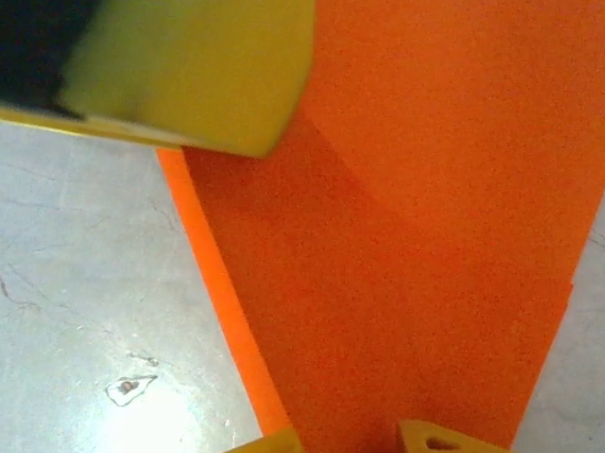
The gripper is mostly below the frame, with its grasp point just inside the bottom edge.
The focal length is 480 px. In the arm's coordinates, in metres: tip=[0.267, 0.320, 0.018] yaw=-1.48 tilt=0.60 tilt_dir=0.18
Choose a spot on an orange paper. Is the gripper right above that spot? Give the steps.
Orange paper: pixel (387, 262)
Spot straight below the gripper: (360, 448)
Error right in the picture ≈ 0.006 m
Error up in the picture ≈ 0.036 m
Picture right, in the arm's axes = (cos(yaw), sin(yaw)) = (cos(-1.48), sin(-1.48)) = (0.091, -0.996)
Picture up, in the arm's axes = (-sin(yaw), cos(yaw)) = (0.996, 0.091)
Move = error right · picture right + error up · picture up = 0.006 · (0.091, -0.996) + 0.036 · (0.996, 0.091) = (0.036, -0.003) m
Goal = tip + move = (0.267, 0.320) + (0.036, -0.003) = (0.303, 0.317) m
Distance to move = √(0.036² + (-0.003)²) = 0.036 m
Lined up (within 0.02 m)? 0.036 ≥ 0.02, so no
